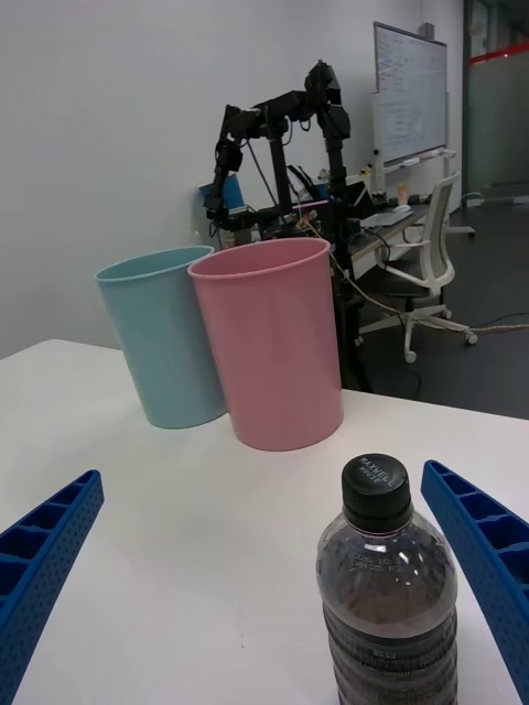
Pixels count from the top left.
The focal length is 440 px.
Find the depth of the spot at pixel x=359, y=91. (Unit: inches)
Looks like 129.4 in.
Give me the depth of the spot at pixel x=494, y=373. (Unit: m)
Maybe 2.148 m.
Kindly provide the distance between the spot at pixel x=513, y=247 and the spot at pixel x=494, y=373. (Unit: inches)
98.4 in
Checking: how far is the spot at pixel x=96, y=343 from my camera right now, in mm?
About 1799 mm.
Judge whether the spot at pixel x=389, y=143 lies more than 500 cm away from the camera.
nope
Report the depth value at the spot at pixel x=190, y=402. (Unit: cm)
Maybe 59.2 cm.
